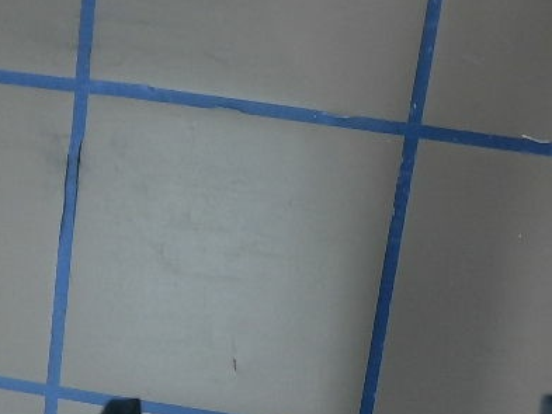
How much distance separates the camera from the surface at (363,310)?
Approximately 19.0 inches.
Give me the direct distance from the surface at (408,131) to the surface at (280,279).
Approximately 5.6 inches.
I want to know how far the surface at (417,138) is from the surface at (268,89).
Approximately 4.4 inches.
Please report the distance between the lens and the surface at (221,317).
Approximately 19.4 inches.
